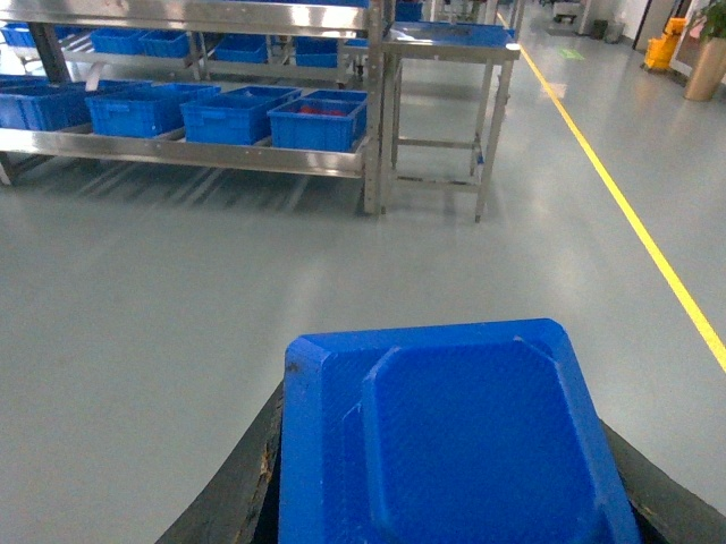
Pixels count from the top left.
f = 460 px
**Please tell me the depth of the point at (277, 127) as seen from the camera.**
about 193.2 cm

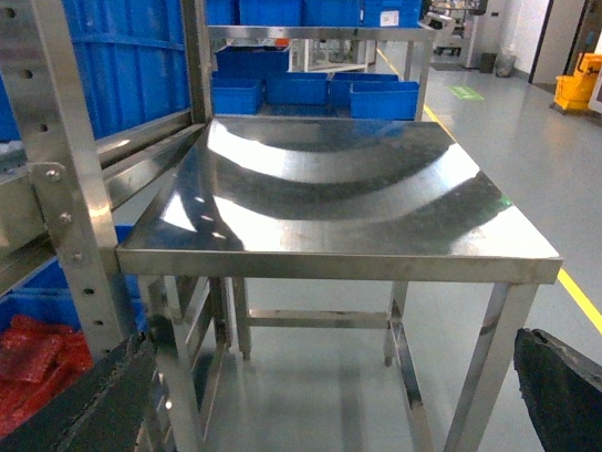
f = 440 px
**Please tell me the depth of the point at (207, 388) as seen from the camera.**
about 125.1 cm

